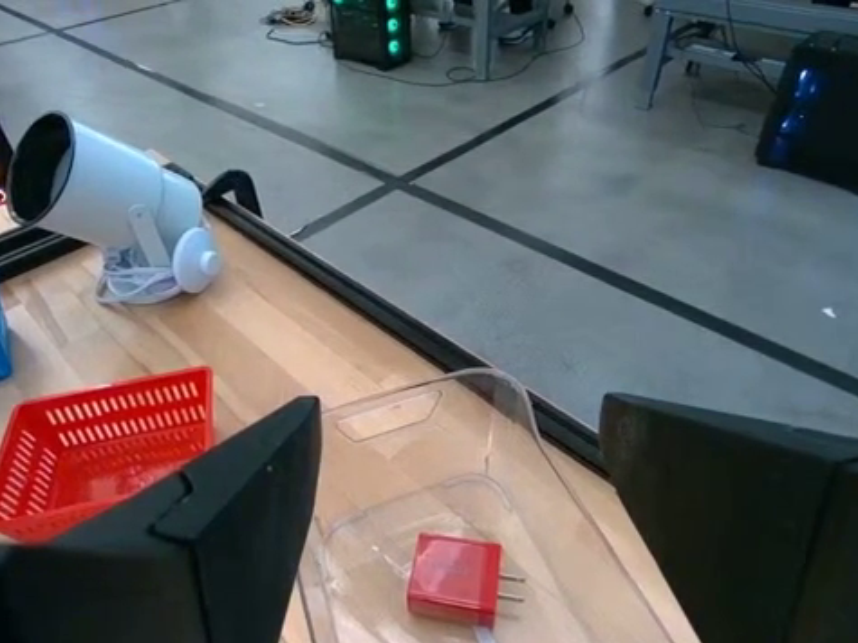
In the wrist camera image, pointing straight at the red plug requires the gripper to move down.
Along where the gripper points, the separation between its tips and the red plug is 194 mm.
